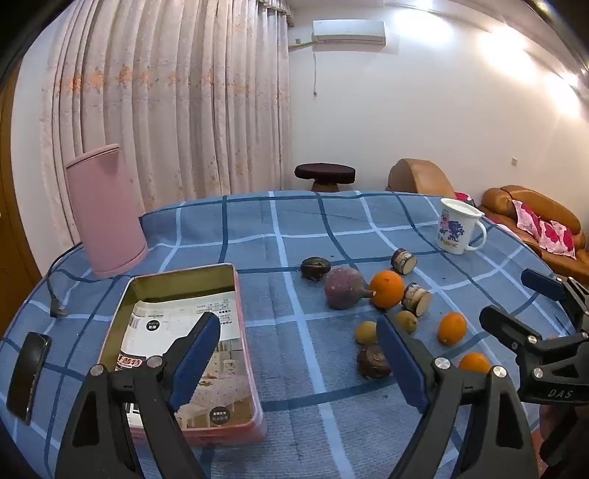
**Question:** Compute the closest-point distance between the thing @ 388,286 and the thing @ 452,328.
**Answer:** approximately 5.9 cm

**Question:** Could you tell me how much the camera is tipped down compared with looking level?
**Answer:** approximately 28 degrees

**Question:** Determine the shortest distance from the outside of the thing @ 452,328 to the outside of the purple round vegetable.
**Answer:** approximately 8.8 cm

